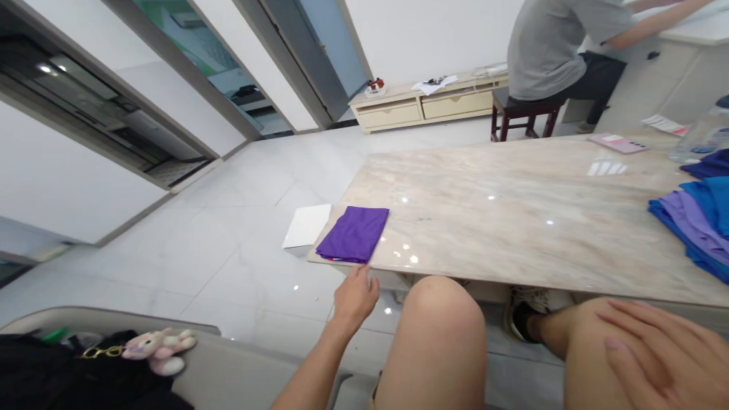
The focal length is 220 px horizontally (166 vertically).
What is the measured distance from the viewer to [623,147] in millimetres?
628

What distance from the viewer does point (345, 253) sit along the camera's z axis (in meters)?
0.637

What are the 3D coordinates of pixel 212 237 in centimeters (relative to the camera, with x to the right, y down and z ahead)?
(-111.1, 30.6, 177.9)

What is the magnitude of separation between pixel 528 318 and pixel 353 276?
47.2cm

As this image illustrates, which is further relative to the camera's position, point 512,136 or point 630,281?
point 512,136

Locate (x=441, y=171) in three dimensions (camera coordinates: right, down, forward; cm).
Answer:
(29.3, -17.2, 81.0)

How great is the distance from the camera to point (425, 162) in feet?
2.932

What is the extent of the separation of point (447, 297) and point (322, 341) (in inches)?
9.67

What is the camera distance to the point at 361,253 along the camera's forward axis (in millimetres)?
628

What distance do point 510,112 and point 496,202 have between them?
2.823 ft

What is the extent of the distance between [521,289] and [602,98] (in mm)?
1252

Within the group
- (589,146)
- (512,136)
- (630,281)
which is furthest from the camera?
(512,136)

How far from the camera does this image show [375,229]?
2.270 ft

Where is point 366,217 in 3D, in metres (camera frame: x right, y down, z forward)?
(0.007, 0.051, 0.734)

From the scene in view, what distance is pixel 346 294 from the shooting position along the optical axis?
48.9 centimetres

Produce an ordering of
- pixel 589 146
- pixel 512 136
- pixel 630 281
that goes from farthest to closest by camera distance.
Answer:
pixel 512 136 > pixel 589 146 > pixel 630 281

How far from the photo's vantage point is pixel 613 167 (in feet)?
1.918

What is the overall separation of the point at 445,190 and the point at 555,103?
0.955 metres

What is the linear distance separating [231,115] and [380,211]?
3419 millimetres

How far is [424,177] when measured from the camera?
81.8cm

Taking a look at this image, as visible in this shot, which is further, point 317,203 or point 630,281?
point 317,203

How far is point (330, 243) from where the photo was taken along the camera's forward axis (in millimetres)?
697
